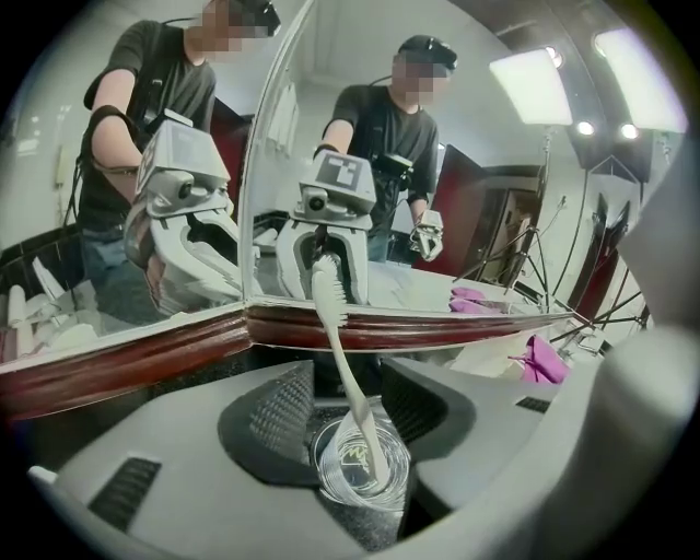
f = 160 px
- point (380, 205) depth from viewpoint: 68.7 centimeters
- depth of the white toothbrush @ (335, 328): 11.3 centimeters
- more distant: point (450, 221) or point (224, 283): point (450, 221)
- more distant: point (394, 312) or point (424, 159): point (424, 159)
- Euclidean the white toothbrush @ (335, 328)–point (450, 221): 188.5 centimeters
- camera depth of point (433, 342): 15.7 centimeters
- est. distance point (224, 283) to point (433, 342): 19.5 centimeters
